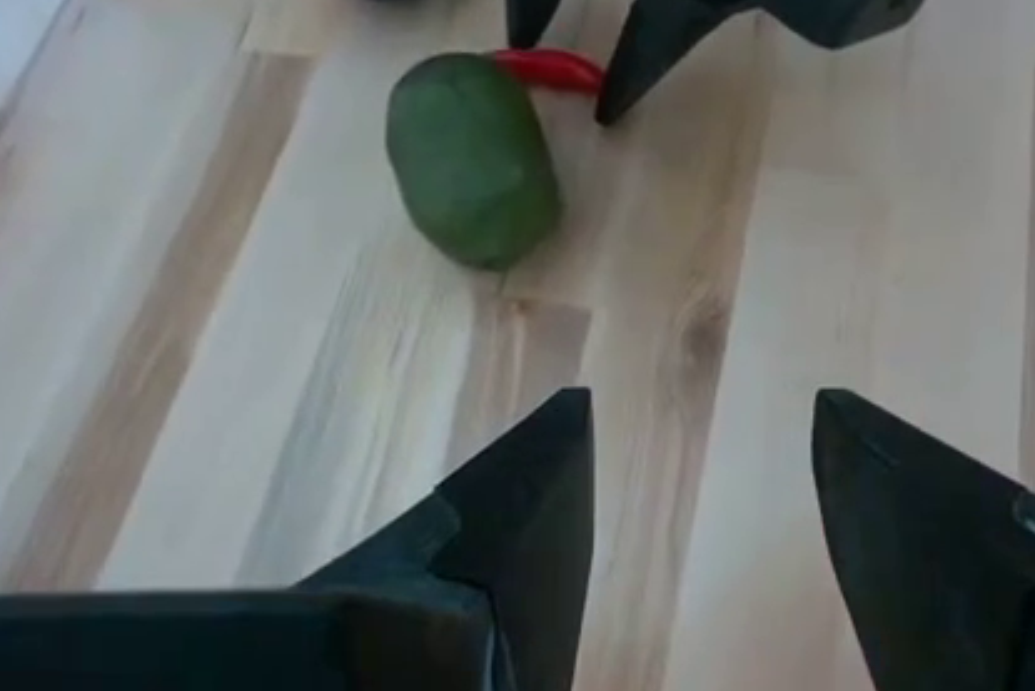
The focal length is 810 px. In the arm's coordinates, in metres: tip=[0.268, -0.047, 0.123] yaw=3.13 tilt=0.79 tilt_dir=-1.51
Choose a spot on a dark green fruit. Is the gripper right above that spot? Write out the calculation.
Dark green fruit: pixel (467, 148)
Going straight down, the gripper lands at: (705, 555)
Offset right in the picture ≈ -0.066 m
Offset up in the picture ≈ 0.112 m
Picture right, in the arm's axes = (cos(yaw), sin(yaw)) = (cos(3.13), sin(3.13)) = (-1.000, 0.012)
Picture up, in the arm's axes = (-sin(yaw), cos(yaw)) = (-0.012, -1.000)
Move = offset right · picture right + offset up · picture up = -0.066 · (-1.000, 0.012) + 0.112 · (-0.012, -1.000) = (0.065, -0.113) m
New position = tip + move = (0.268, -0.047) + (0.065, -0.113) = (0.333, -0.160) m
Distance to move = √(0.065² + (-0.113)²) = 0.130 m
Lined up (within 0.02 m)? 0.130 ≥ 0.02, so no
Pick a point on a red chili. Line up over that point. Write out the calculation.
Red chili: pixel (547, 68)
Going straight down, the gripper lands at: (705, 555)
Offset right in the picture ≈ -0.049 m
Offset up in the picture ≈ 0.164 m
Picture right, in the arm's axes = (cos(yaw), sin(yaw)) = (cos(3.13), sin(3.13)) = (-1.000, 0.012)
Picture up, in the arm's axes = (-sin(yaw), cos(yaw)) = (-0.012, -1.000)
Move = offset right · picture right + offset up · picture up = -0.049 · (-1.000, 0.012) + 0.164 · (-0.012, -1.000) = (0.047, -0.165) m
New position = tip + move = (0.268, -0.047) + (0.047, -0.165) = (0.315, -0.212) m
Distance to move = √(0.047² + (-0.165)²) = 0.172 m
Lined up to begin with (within 0.02 m)? 0.172 ≥ 0.02, so no
